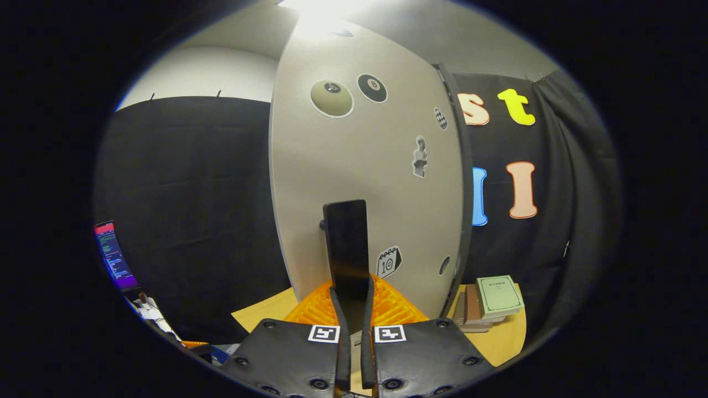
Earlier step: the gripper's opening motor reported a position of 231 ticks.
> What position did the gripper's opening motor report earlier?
231 ticks
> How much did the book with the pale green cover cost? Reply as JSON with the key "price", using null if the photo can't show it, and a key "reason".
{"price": null, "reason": "The photo does not show what the book cost."}
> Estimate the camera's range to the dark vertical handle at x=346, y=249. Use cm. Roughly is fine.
11
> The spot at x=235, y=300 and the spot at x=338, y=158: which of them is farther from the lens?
spot at x=235, y=300
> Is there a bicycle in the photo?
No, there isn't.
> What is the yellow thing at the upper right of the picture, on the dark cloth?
It is a cut-out letter "t".
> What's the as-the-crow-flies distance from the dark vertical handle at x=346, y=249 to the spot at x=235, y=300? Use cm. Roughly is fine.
121
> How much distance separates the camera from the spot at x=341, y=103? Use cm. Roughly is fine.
13
